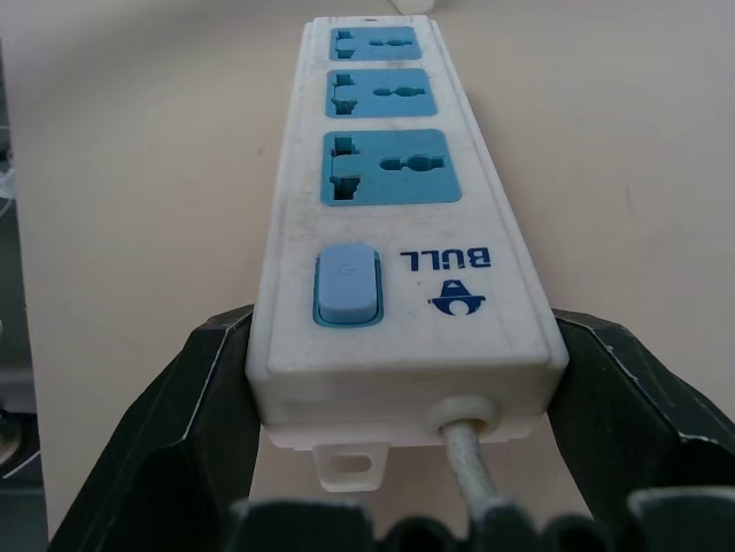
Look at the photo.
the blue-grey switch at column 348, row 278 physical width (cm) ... 1.1
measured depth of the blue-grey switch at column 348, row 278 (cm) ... 8.2
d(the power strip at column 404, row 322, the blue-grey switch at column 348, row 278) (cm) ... 1.3
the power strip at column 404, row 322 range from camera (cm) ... 7.9
